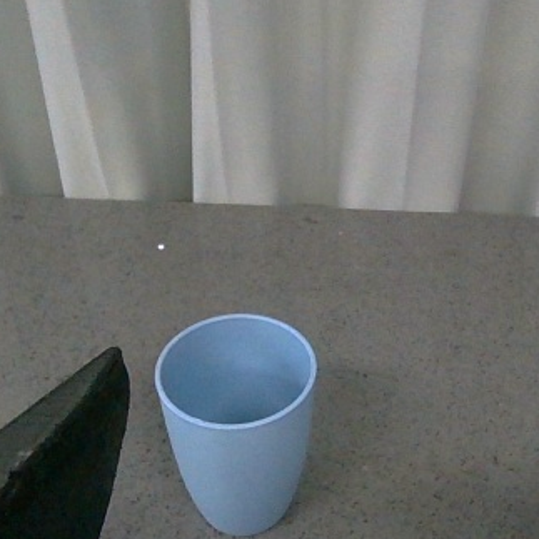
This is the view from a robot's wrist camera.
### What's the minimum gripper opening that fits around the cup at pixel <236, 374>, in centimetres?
6.9

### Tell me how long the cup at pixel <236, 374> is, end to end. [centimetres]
11.8

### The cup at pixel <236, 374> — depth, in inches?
15.2

